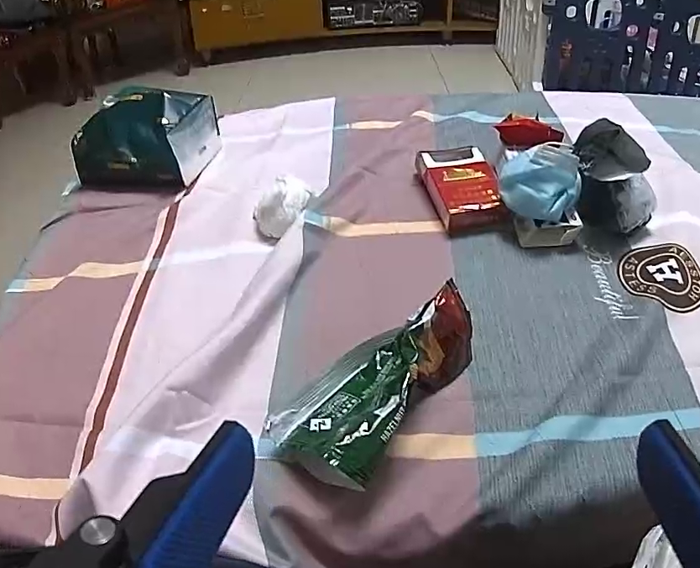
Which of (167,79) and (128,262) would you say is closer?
(128,262)

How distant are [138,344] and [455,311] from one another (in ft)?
0.751

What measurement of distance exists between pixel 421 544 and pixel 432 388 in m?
0.097

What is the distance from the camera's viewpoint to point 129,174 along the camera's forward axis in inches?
20.20

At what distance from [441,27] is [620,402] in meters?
2.283

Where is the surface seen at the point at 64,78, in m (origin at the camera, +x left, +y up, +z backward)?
(1.482, 1.004, -2.164)

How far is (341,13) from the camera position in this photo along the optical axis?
2134mm

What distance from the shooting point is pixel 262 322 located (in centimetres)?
35.4

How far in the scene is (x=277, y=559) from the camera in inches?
9.19

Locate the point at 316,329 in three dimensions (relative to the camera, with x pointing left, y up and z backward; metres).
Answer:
(0.023, -0.031, -0.354)

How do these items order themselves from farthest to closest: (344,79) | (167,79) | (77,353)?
(167,79) > (344,79) > (77,353)

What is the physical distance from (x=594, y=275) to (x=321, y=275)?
0.691ft

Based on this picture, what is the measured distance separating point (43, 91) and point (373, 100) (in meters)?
2.745

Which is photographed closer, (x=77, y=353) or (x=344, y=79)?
(x=77, y=353)

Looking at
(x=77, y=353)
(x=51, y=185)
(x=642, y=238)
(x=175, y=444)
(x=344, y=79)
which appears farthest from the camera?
(x=344, y=79)

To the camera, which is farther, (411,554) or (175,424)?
(175,424)

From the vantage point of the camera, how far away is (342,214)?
0.440 meters

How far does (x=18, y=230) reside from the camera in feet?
4.908

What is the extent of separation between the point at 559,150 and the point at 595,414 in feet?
0.672

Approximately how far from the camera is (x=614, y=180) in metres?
0.377

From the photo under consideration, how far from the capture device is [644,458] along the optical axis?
9.8 cm

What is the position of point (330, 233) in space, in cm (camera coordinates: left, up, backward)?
(1.7, 4.1, -42.4)

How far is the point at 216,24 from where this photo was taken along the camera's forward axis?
6.946 feet
